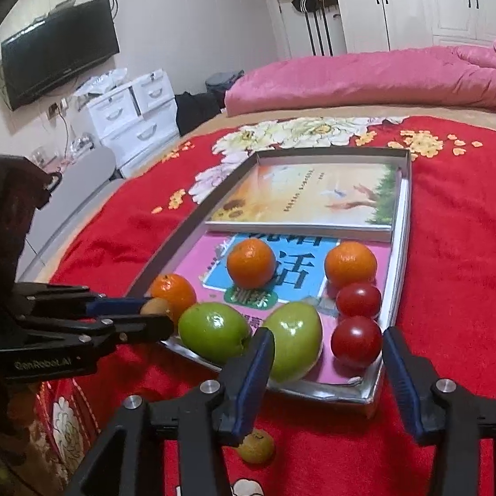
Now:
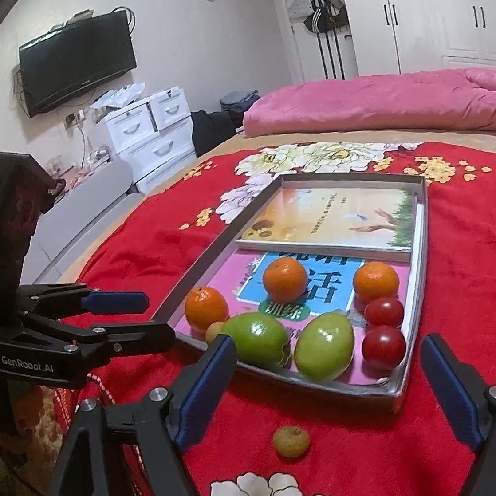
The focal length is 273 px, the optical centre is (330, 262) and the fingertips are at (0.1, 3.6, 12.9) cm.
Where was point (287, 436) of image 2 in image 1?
[248, 441]
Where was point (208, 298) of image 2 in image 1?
[175, 285]
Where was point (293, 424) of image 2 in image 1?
[256, 427]
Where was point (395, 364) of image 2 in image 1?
[370, 360]
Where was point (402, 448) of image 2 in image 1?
[375, 456]
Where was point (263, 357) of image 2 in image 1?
[220, 353]
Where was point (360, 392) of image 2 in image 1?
[328, 392]
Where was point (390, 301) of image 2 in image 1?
[364, 287]
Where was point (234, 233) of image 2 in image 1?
[203, 214]
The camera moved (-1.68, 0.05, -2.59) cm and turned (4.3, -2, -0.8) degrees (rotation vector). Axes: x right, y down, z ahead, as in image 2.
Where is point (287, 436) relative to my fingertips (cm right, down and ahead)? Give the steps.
Same point in image 1: (248, 441)
Lens distortion: too large to triangulate
Estimated depth ≈ 14.8 cm
Right of the camera ≈ -2.8 cm
Down from the camera ≈ 11.2 cm
Offset = (right, down, depth) - fingertips = (-2.8, 11.2, 14.8) - (0.1, 3.6, 12.9) = (-2.9, 7.6, 1.9) cm
Between the fingers? no
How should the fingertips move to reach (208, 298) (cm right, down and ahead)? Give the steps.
Same point in image 1: (175, 285)
Lens distortion: too large to triangulate
Estimated depth ≈ 21.8 cm
Right of the camera ≈ -10.6 cm
Down from the camera ≈ 3.1 cm
Offset = (right, down, depth) - fingertips = (-10.6, 3.1, 21.8) - (0.1, 3.6, 12.9) = (-10.7, -0.5, 8.9) cm
Between the fingers? no
